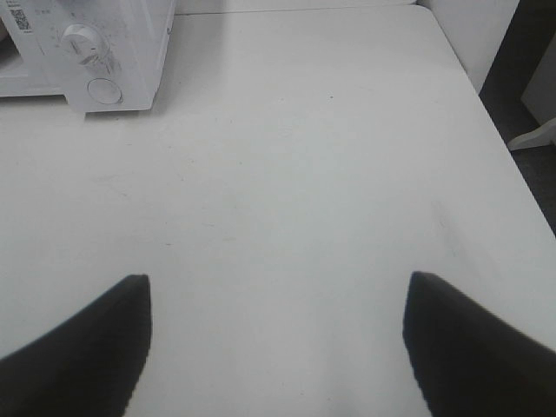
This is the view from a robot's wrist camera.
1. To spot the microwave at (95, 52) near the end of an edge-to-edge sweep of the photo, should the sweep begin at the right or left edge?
Right
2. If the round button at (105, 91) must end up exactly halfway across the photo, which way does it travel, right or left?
Right
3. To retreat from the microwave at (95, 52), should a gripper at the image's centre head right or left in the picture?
Right
